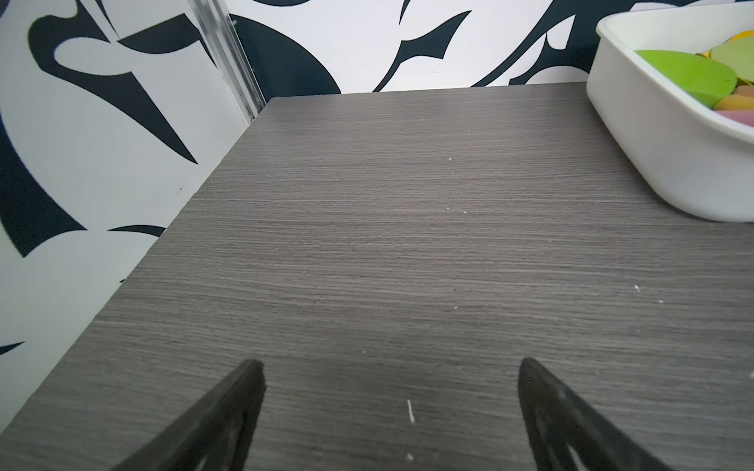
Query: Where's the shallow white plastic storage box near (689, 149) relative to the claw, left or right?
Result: Right, that's it.
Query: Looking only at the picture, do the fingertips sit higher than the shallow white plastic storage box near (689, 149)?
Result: No.
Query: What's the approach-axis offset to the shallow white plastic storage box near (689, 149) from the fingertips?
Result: Approximately 11.1 cm.
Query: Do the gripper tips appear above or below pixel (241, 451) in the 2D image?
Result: The gripper tips appear above pixel (241, 451) in the 2D image.
